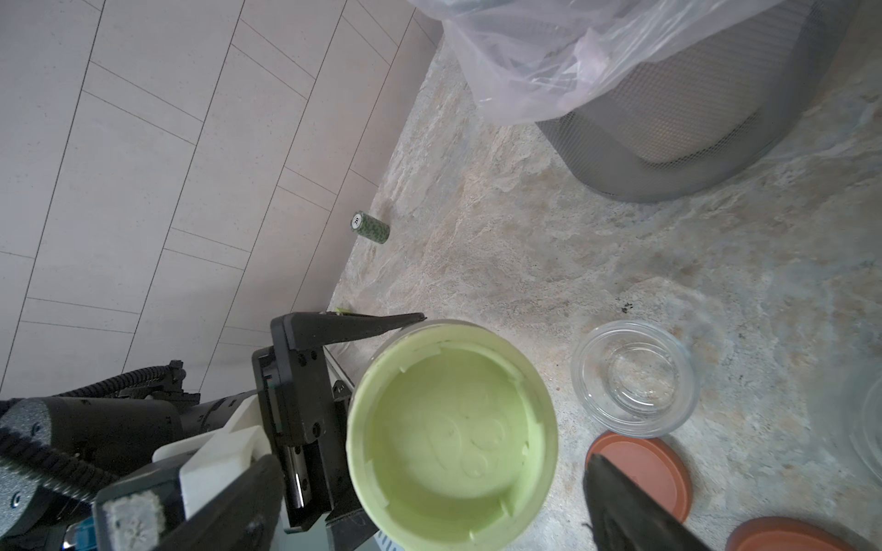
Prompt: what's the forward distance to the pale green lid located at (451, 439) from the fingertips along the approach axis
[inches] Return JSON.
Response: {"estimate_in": 1.0}

